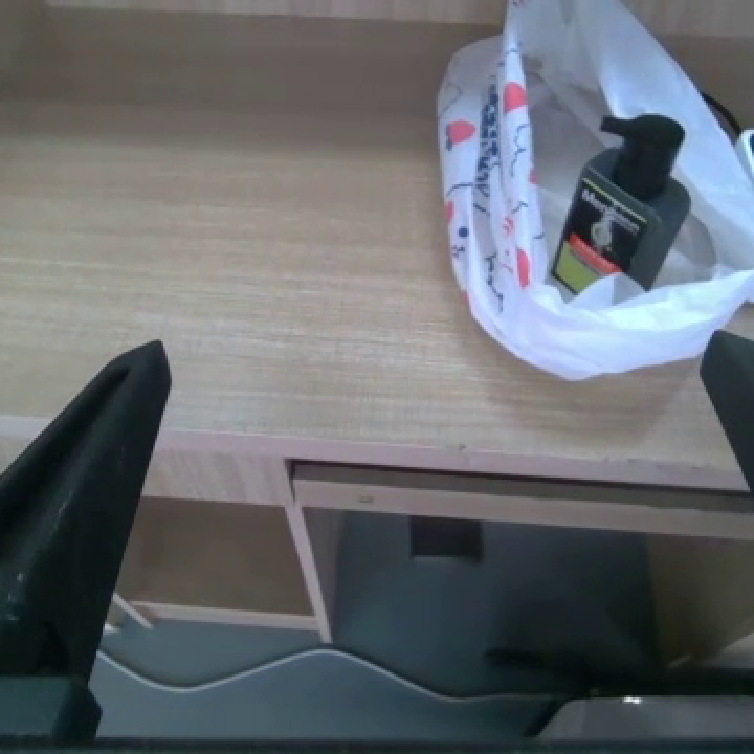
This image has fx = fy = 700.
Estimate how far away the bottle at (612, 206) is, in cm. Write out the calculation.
Actual span: about 6.2 cm
Edge pixels: (574, 194), (679, 228)
Span in the image = sqrt((679 - 574)^2 + (228 - 194)^2) = 110 px
Distance = focal length * actual span / span in the image = 700 * 6.2 / 110 = 39.5 cm
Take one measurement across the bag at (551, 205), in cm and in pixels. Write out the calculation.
Actual span: about 19.9 cm
Edge pixels: (452, 258), (716, 119)
Span in the image = sqrt((716 - 452)^2 + (258 - 119)^2) = 298 px
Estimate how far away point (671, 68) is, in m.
0.47
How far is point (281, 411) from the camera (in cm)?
41.4
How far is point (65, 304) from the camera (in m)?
0.46
